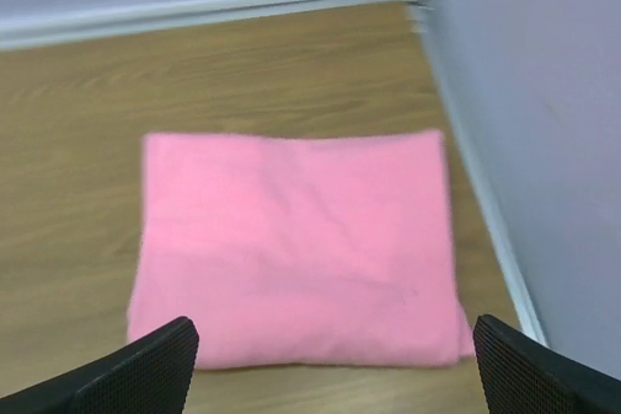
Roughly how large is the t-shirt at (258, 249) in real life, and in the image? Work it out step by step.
True span ~ 25.2 cm
Opposite edges: (141, 251), (453, 248)
Span in the image = sqrt((453 - 141)**2 + (251 - 248)**2) = 312 px
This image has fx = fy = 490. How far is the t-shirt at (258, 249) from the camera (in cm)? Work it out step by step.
Depth = focal length * true span / span in the image = 490 * 25.2 / 312 = 39.6 cm
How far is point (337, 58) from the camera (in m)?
0.483
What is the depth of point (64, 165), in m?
0.419
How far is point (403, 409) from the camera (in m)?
0.358
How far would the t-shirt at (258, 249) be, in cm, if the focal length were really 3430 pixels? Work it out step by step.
Depth = focal length * true span / span in the image = 3430 * 25.2 / 312 = 277.0 cm
